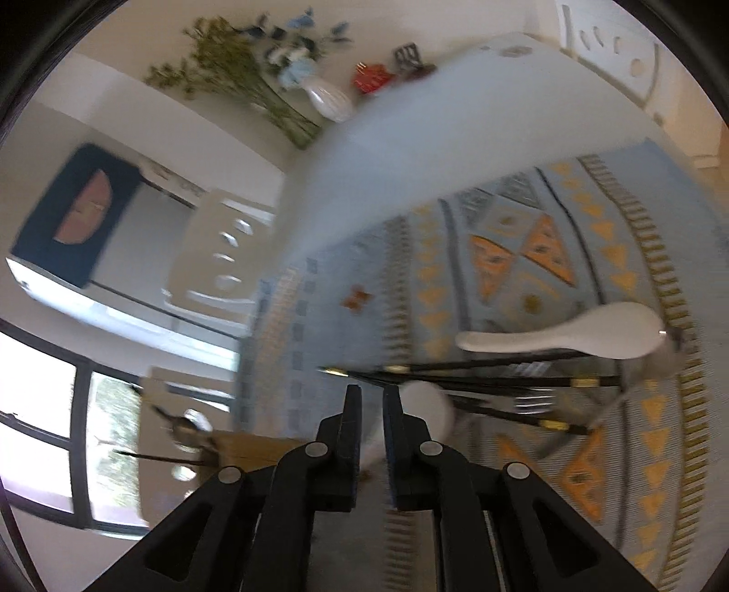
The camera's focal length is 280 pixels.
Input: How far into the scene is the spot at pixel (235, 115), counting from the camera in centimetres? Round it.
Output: around 55 cm
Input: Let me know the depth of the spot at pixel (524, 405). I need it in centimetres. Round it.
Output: around 20 cm
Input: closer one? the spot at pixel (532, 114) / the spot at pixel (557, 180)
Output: the spot at pixel (557, 180)
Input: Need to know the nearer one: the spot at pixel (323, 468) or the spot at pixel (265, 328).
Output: the spot at pixel (323, 468)
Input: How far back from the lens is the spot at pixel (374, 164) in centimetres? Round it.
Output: around 45 cm
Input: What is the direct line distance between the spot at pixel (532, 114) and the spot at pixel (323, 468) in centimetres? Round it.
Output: around 48 cm
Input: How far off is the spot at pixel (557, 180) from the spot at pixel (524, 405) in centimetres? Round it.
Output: around 25 cm
